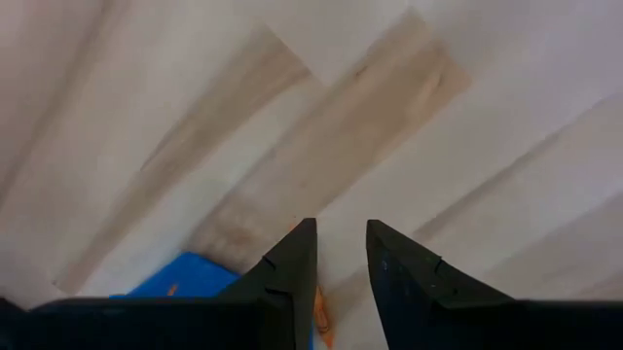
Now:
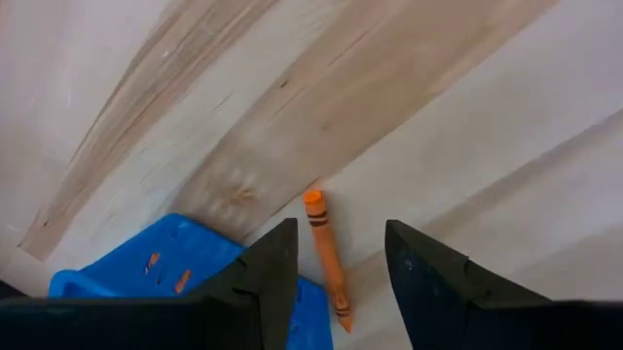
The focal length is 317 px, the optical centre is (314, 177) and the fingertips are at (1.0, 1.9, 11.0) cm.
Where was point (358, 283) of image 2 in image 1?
[335, 305]
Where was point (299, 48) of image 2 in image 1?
[282, 129]
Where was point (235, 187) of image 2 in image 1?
[236, 230]
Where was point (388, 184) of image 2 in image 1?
[352, 224]
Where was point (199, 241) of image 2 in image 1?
[208, 273]
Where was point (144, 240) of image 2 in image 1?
[164, 274]
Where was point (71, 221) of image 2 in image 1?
[100, 262]
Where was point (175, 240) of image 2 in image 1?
[190, 273]
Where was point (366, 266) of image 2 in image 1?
[341, 291]
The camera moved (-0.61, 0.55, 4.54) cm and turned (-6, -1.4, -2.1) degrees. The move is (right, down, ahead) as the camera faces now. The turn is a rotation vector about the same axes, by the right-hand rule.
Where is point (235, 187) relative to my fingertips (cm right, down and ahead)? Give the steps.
In image 1: (236, 230)
Lens distortion: small
Corrected for the turn = (236, 230) rotated by (6, 1.4, 2.1) degrees = (244, 193)
Shift in x = 244 - 235 = 9 px, too small to triangulate
Estimated depth: about 14.4 cm
Right of the camera = (x - centre x) * depth / focal length = (235 - 314) * 14.4 / 317 = -3.6 cm
Down from the camera = (y - centre y) * depth / focal length = (187 - 177) * 14.4 / 317 = 0.5 cm
From the fingertips = (right, down, depth) - fingertips = (-3.6, 0.5, 14.4) - (1.0, 1.9, 11.0) = (-4.6, -1.4, 3.4) cm
Would the fingertips close on that exact spot? no
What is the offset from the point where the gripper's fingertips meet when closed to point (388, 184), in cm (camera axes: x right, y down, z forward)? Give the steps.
In image 1: (352, 224)
Lens distortion: small
Corrected for the turn = (352, 224) rotated by (6, 1.4, 2.1) degrees = (358, 192)
Shift in x = 358 - 388 = -30 px
Pixels from centre = 358 - 314 = 44 px
Depth = (focal length * move right - pixels from centre * move ahead) / shift = (317 * (-0.61) - 44 * 4.54) / (-30) = (-193.37 - 199.76) / (-30) = -393.13 / (-30) = 13.1 cm
Right of the camera = (x - centre x) * depth / focal length = (388 - 314) * 13.1 / 317 = 3.1 cm
Down from the camera = (y - centre y) * depth / focal length = (184 - 177) * 13.1 / 317 = 0.3 cm
From the fingertips = (right, down, depth) - fingertips = (3.1, 0.3, 13.1) - (1.0, 1.9, 11.0) = (2.1, -1.6, 2.1) cm
Would the fingertips close on that exact spot? no
